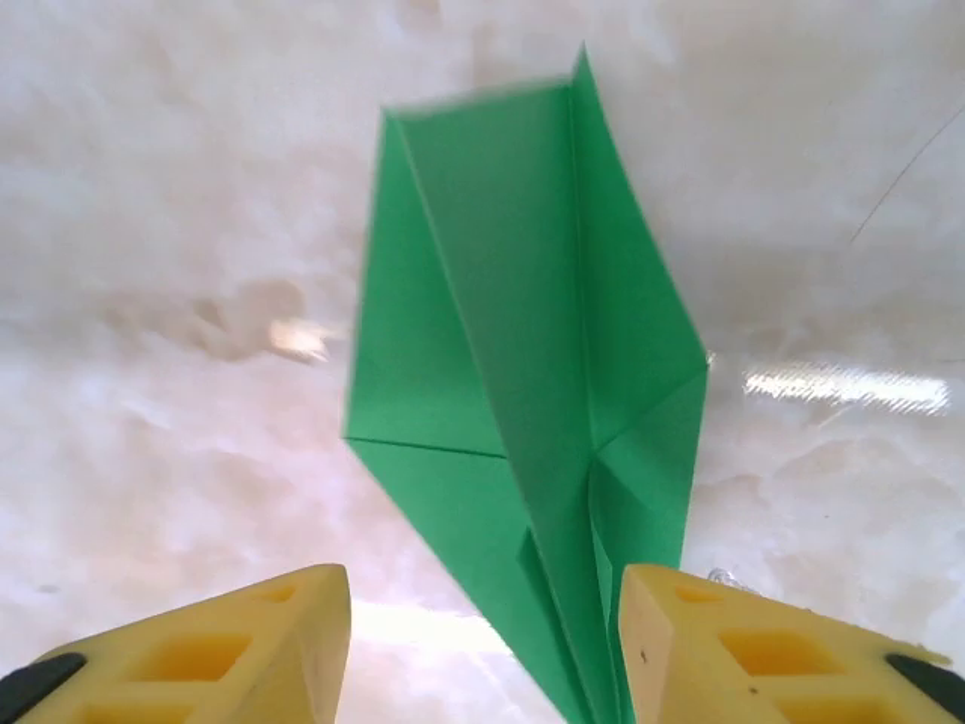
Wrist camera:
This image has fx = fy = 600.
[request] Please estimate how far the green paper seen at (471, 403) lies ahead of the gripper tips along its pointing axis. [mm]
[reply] 82 mm
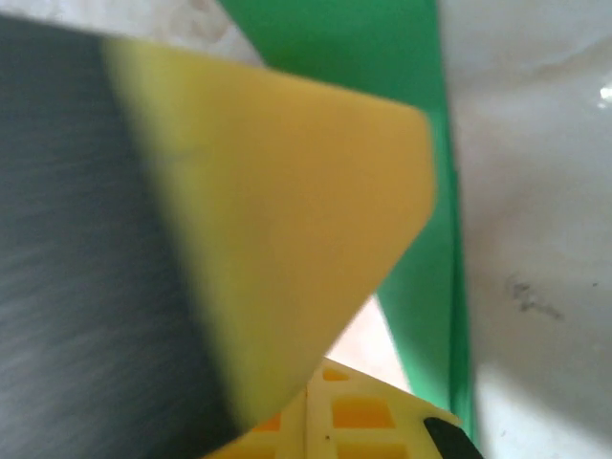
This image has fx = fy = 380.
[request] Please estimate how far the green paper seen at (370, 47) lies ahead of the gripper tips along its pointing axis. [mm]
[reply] 32 mm
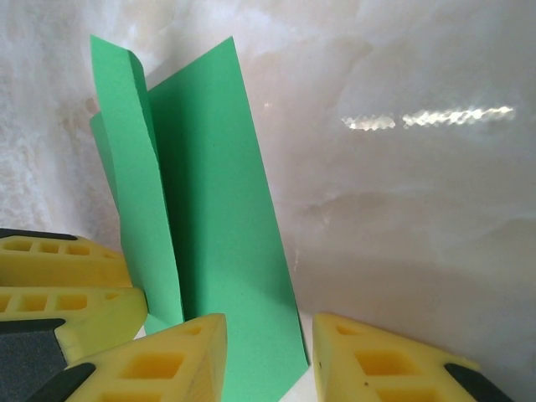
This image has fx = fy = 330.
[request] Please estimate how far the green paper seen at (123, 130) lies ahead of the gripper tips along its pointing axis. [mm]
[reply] 35 mm
